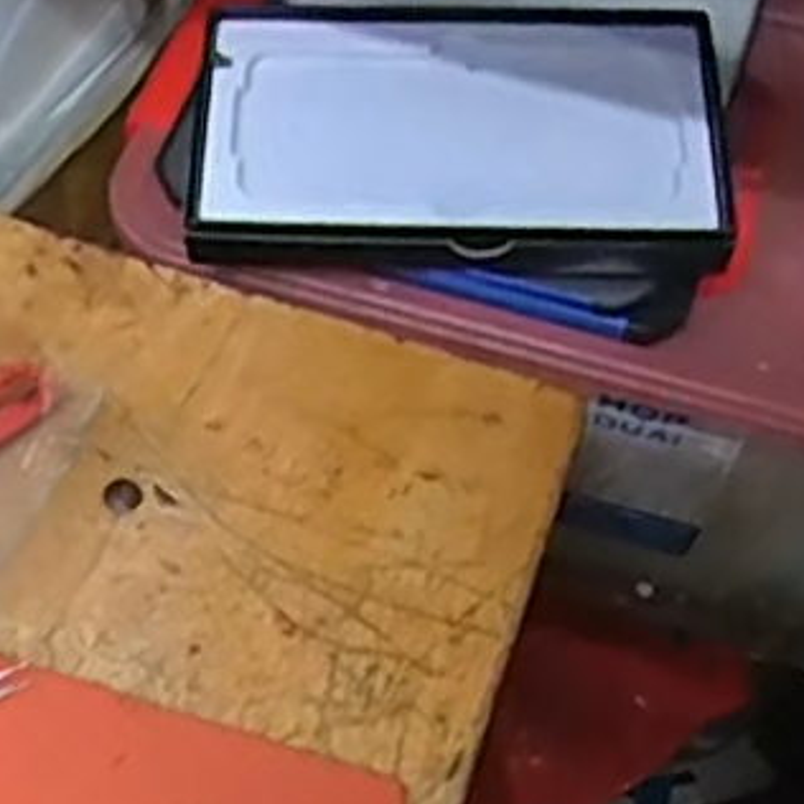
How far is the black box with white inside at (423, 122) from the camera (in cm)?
50.1
